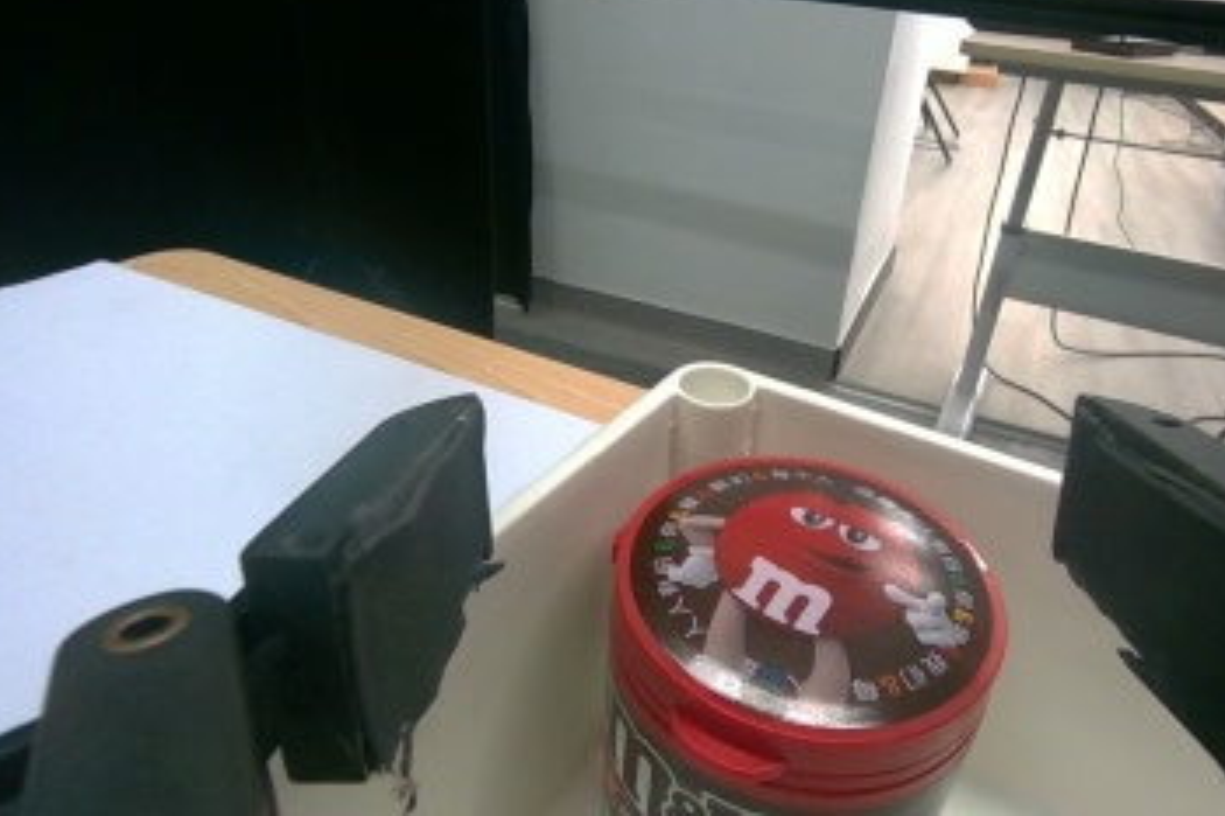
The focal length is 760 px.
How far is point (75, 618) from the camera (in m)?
0.197
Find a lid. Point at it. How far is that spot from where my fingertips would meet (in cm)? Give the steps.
Where the fingertips would meet: pixel (768, 439), depth ≈ 11.2 cm
Lid: pixel (810, 614), depth ≈ 11.5 cm
Forward = object depth − fingertip depth = 11.5 − 11.2 = 0.3 cm
Right of the fingertips ≈ 0.6 cm
Down from the fingertips ≈ 2.7 cm
Straight-line distance = √(forward² + right² + down²) = √(0.3² + 0.6² + 2.7²) = 2.8 cm
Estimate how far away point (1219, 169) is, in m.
3.892
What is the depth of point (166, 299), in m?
0.351
